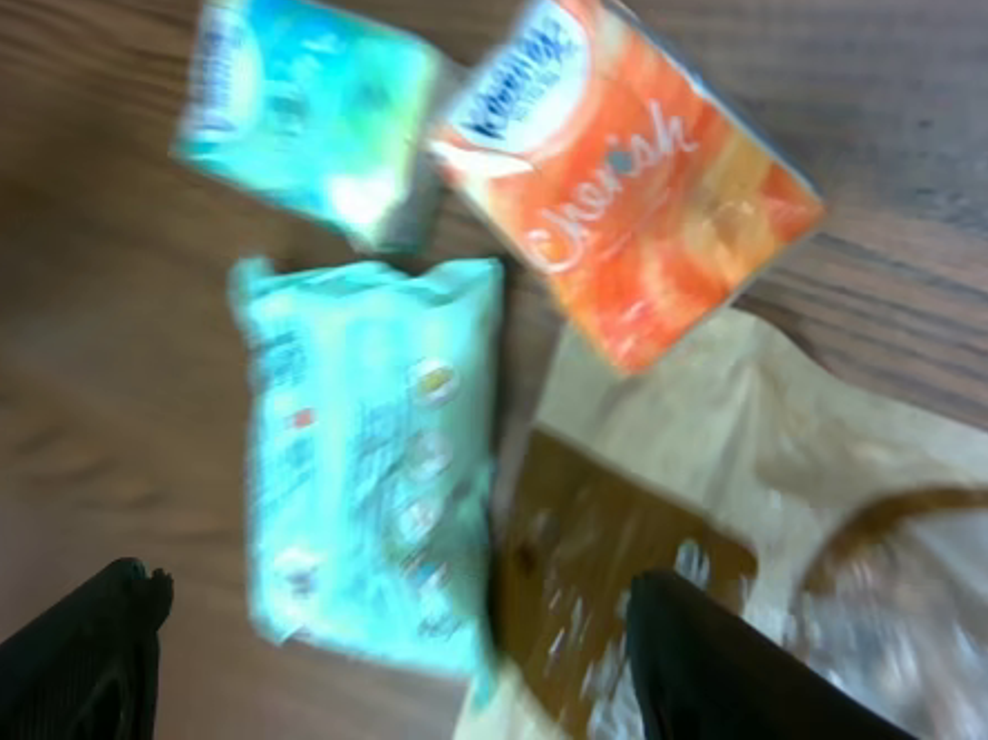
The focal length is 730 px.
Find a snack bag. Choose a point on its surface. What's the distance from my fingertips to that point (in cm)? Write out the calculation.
Where the fingertips would meet: at (409, 600), depth ≈ 9.5 cm
Snack bag: at (632, 186), depth ≈ 14.9 cm
Forward = object depth − fingertip depth = 14.9 − 9.5 = 5.4 cm
Right of the fingertips ≈ 4.6 cm
Down from the fingertips ≈ -6.6 cm
Total distance = √(forward² + right² + down²) = √(5.4² + 4.6² + (-6.6)²) = 9.7 cm
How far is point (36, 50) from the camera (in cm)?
26.6
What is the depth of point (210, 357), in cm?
24.8
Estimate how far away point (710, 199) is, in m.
0.143
